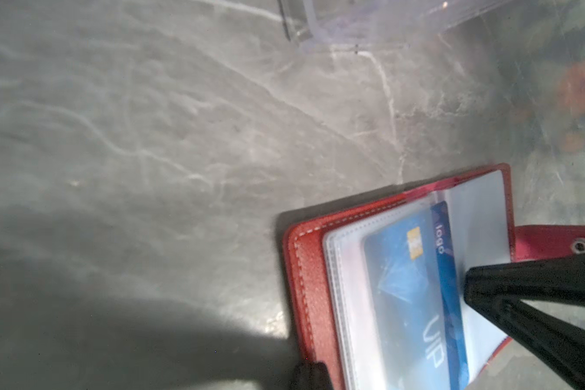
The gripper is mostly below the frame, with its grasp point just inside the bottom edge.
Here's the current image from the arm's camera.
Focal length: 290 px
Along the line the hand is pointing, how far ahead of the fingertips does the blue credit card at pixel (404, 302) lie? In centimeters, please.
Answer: The forward distance from the fingertips along the approach axis to the blue credit card at pixel (404, 302) is 2.6 cm.
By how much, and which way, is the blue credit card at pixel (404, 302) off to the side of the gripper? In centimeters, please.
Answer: The off-center distance of the blue credit card at pixel (404, 302) from the gripper centerline is 3.7 cm right.
